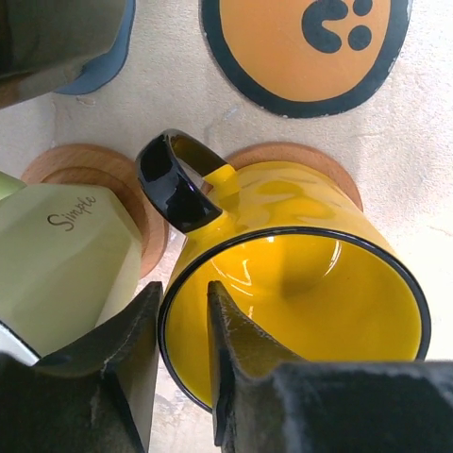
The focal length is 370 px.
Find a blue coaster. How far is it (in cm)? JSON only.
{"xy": [101, 70], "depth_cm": 17.6}
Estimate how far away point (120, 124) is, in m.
0.189
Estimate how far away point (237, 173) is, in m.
0.175
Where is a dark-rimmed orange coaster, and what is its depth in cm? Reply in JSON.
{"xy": [307, 58], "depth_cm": 16.4}
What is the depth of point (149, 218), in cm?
20.4
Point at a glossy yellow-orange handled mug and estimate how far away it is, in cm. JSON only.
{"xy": [275, 231], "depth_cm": 10.6}
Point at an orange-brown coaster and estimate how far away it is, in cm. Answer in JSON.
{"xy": [70, 164], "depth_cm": 19.6}
